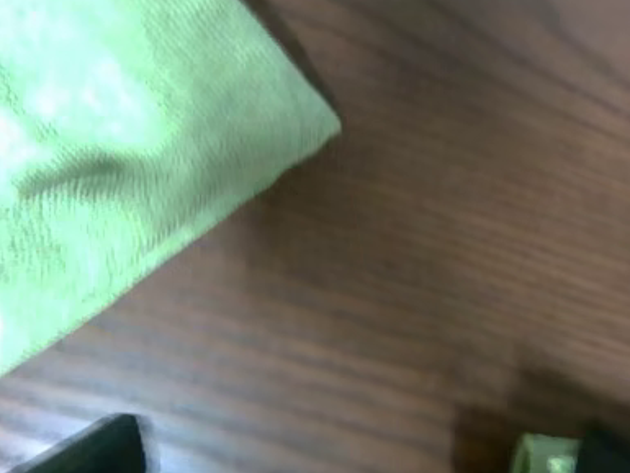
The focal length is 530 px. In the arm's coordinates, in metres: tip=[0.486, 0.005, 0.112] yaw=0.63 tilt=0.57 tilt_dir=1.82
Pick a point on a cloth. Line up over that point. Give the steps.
Cloth: at (72, 103)
Spot straight below the gripper: (282, 358)
Gap right in the picture ≈ -0.070 m
Gap up in the picture ≈ 0.083 m
Picture right, in the arm's axes = (cos(yaw), sin(yaw)) = (cos(0.63), sin(0.63)) = (0.808, 0.589)
Picture up, in the arm's axes = (-sin(yaw), cos(yaw)) = (-0.589, 0.808)
Move = gap right * picture right + gap up * picture up = -0.070 * (0.808, 0.589) + 0.083 * (-0.589, 0.808) = (-0.105, 0.026) m
New position = tip + move = (0.486, 0.005) + (-0.105, 0.026) = (0.381, 0.031) m
Length of the move = sqrt((-0.105)^2 + 0.026^2) = 0.108 m
Lined up before moving (within 0.02 m)? 0.108 >= 0.02, so no
